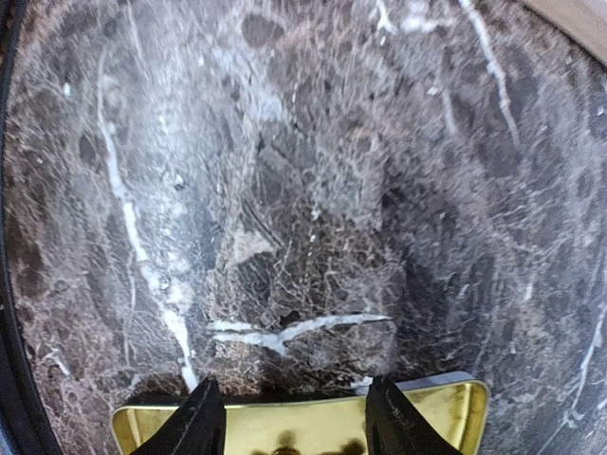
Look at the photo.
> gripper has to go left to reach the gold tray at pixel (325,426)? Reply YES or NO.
NO.
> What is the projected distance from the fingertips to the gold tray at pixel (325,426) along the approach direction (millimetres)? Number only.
15
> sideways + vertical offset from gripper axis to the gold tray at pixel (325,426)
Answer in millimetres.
right 14, down 49
